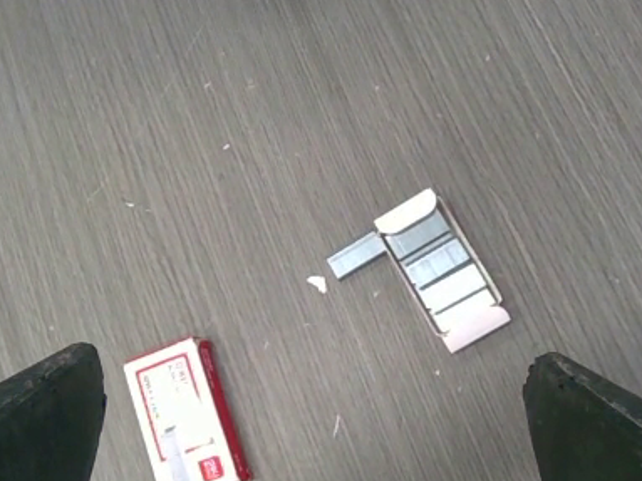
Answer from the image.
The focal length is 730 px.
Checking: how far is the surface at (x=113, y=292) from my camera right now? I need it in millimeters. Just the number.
356
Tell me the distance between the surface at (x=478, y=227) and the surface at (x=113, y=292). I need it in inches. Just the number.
7.0
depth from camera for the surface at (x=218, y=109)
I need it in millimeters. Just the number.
365
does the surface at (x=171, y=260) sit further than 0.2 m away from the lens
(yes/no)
yes
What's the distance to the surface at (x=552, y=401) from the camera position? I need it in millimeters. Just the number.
130
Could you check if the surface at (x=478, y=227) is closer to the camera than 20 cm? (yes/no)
no
